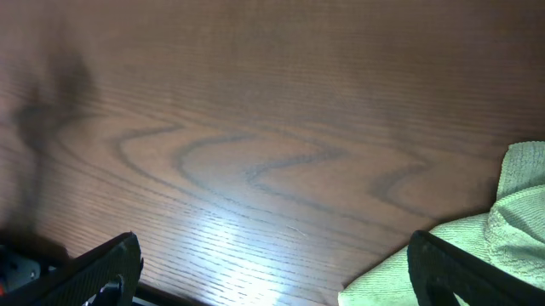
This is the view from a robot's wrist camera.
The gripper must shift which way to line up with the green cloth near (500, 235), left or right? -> Right.
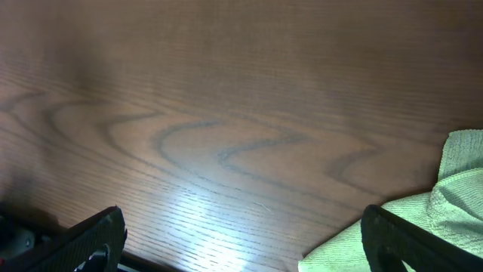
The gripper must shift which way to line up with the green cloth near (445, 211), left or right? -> Right.
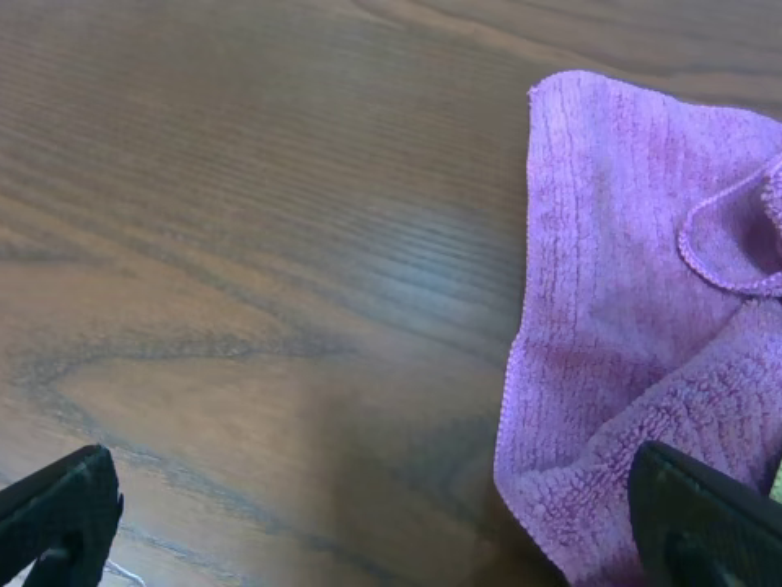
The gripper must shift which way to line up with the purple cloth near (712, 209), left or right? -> Right.
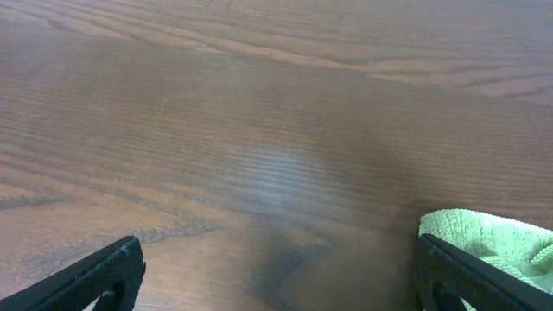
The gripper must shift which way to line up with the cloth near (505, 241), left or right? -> Right.
